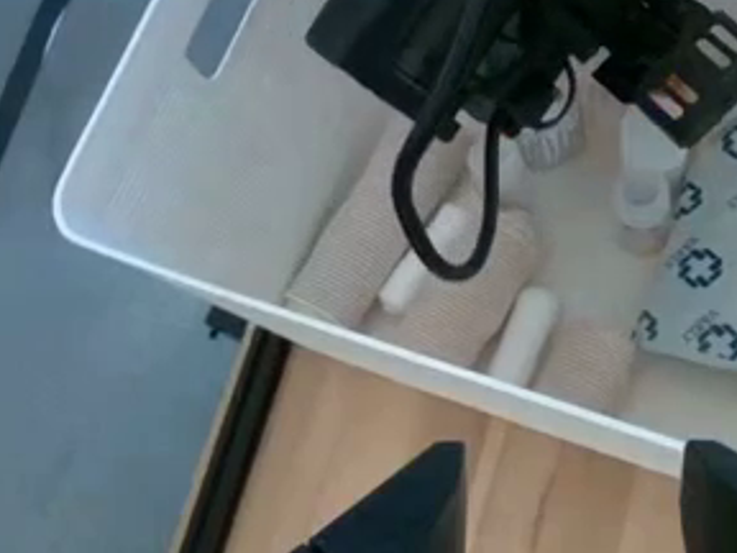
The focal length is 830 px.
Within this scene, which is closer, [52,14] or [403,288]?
[403,288]

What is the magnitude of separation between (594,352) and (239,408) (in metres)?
0.23

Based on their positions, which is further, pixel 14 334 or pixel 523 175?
pixel 14 334

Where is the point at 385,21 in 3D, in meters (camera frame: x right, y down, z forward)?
(0.008, -0.097, 0.328)

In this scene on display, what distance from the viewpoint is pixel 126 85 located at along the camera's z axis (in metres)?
0.40

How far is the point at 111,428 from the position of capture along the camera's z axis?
5.398 feet

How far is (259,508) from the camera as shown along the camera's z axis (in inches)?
21.04

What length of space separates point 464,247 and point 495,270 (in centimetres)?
2.8

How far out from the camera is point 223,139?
0.46m

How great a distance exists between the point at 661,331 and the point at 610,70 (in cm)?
15.0

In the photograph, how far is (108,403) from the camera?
1.67 metres

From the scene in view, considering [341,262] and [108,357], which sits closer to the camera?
[341,262]

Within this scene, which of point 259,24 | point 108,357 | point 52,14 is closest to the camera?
point 259,24

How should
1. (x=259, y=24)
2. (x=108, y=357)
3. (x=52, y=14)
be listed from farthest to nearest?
(x=52, y=14)
(x=108, y=357)
(x=259, y=24)

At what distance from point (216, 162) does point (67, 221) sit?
95 millimetres

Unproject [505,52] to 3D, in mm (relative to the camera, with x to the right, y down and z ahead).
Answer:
(58, -92, 348)

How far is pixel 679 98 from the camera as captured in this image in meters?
0.38

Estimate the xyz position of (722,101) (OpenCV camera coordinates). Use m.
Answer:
(0.164, -0.082, 0.373)

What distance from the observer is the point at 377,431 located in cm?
52.8

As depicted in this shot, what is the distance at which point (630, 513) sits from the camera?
0.46 metres

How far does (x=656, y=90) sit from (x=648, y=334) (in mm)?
146

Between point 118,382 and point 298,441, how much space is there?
1216mm

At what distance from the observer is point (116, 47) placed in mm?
1985
